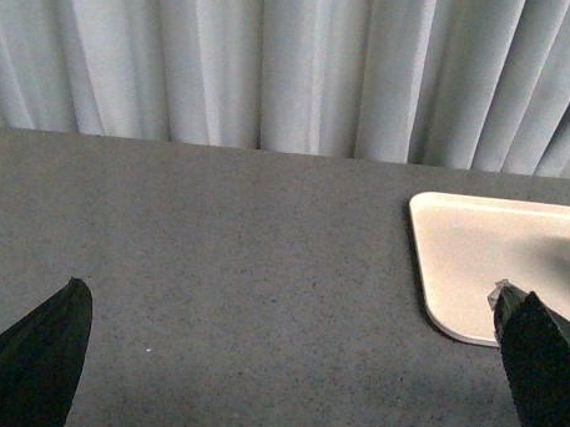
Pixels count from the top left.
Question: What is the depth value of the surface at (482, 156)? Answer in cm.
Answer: 66.5 cm

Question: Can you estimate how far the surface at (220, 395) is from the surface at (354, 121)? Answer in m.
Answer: 0.443 m

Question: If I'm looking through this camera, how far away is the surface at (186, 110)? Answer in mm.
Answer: 662 mm

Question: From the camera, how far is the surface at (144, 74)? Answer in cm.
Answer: 66.4 cm

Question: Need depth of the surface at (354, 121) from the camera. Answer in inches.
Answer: 27.1 in

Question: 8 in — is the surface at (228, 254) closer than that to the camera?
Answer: no

